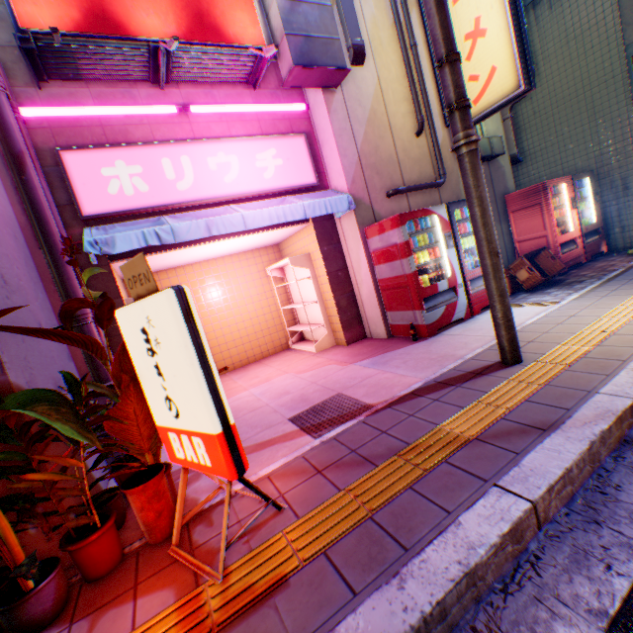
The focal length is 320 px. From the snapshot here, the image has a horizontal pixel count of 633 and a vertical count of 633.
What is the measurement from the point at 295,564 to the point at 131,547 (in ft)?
4.57

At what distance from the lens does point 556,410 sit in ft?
8.10

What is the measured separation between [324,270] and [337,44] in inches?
143

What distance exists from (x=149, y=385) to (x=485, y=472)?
7.61ft

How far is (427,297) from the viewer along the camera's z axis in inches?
210

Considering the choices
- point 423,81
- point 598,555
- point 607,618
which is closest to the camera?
point 607,618

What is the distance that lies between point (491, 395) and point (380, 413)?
3.45ft

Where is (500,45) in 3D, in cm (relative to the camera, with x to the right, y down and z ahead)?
(317, -466, 543)

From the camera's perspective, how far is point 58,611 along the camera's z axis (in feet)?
6.25

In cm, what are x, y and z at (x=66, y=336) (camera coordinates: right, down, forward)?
(-167, 14, 212)

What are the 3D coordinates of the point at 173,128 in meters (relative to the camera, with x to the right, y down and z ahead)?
(-2.19, -2.89, 4.86)

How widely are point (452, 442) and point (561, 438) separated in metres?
0.70

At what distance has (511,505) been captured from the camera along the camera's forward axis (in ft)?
5.80

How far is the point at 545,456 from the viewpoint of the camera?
2047mm

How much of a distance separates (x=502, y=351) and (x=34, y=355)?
4543 millimetres

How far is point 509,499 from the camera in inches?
71.2

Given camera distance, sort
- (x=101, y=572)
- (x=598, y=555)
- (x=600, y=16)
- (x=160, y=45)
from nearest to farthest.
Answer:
(x=598, y=555)
(x=101, y=572)
(x=160, y=45)
(x=600, y=16)

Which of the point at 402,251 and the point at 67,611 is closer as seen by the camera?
the point at 67,611

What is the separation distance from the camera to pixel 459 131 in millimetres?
3152

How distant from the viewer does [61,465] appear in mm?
2498

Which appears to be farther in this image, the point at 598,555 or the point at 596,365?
the point at 596,365

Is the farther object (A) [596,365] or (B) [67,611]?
(A) [596,365]

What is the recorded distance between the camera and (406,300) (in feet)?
17.6
